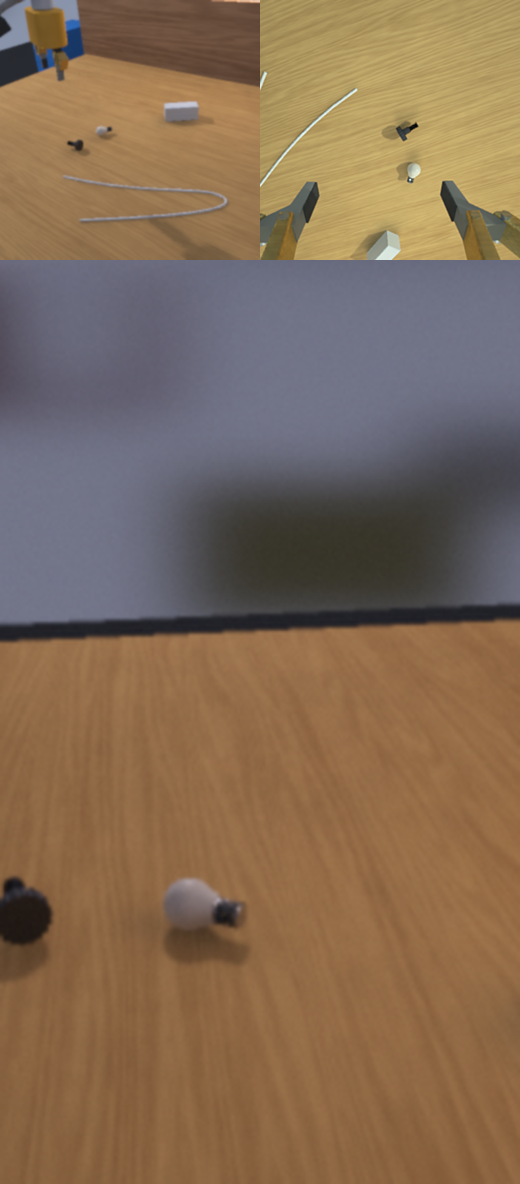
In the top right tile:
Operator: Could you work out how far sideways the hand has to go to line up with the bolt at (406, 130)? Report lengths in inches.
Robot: right by 1.9in
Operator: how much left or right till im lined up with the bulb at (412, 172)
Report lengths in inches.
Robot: right by 2.6in
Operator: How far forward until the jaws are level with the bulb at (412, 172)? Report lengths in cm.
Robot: 20.2cm
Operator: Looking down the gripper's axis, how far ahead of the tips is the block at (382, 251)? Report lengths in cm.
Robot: 17.5cm
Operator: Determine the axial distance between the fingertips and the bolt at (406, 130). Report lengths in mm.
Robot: 211mm
